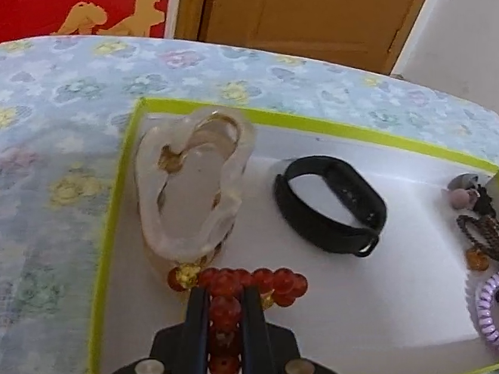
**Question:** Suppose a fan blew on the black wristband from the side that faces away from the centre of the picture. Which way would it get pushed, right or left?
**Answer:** left

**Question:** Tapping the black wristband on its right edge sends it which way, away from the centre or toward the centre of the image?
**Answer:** toward the centre

